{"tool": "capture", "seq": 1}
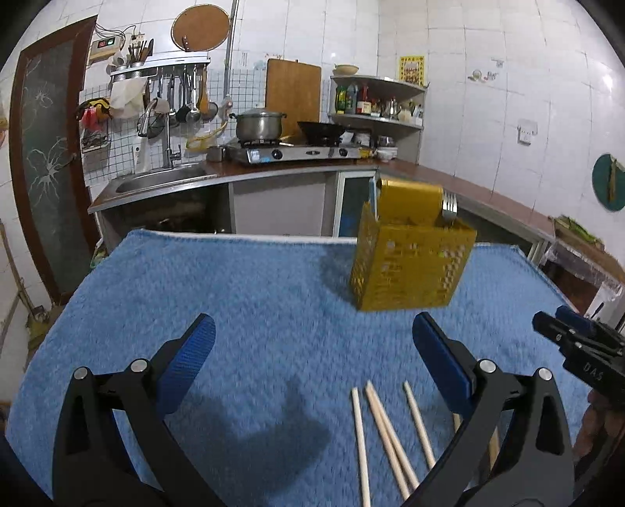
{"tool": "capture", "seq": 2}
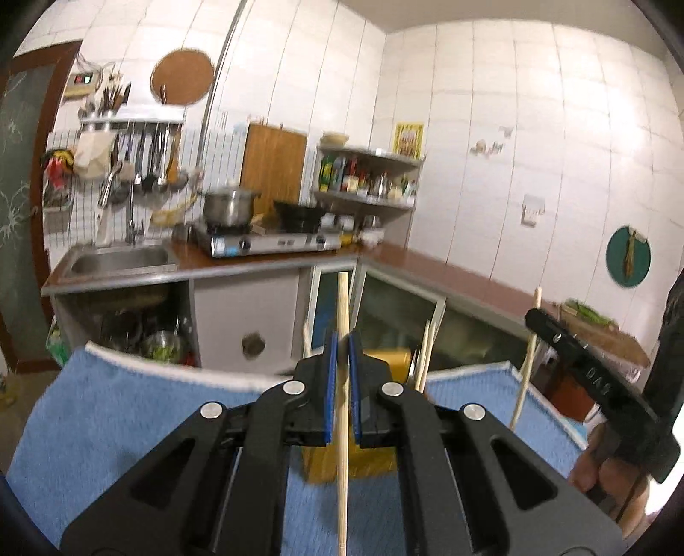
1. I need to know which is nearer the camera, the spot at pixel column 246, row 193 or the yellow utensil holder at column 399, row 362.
yellow utensil holder at column 399, row 362
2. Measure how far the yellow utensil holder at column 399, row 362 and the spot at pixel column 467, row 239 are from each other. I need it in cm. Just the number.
148.9
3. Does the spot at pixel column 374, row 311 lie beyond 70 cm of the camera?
Yep.
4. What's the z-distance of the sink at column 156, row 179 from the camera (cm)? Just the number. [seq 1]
91.8
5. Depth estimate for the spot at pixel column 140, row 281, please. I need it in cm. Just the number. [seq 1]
31.7
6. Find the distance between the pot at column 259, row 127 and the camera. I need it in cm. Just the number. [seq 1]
106.6
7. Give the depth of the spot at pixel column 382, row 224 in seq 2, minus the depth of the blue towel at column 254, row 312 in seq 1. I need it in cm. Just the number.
169.9
